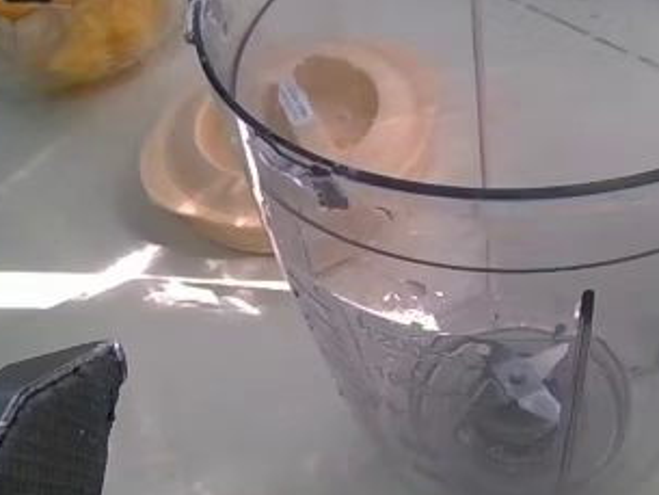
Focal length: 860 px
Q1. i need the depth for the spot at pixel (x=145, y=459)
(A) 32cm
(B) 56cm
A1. A

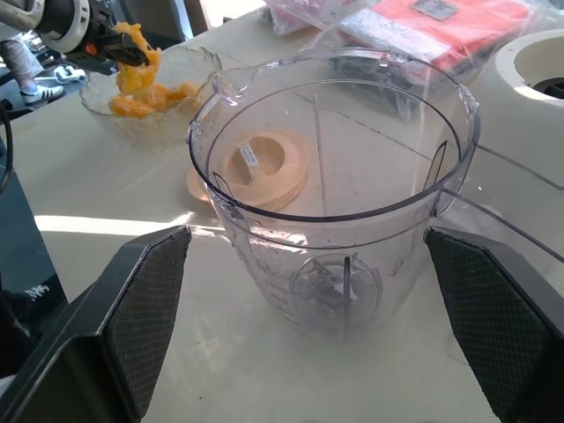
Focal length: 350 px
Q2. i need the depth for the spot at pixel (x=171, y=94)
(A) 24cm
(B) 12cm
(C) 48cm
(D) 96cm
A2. C

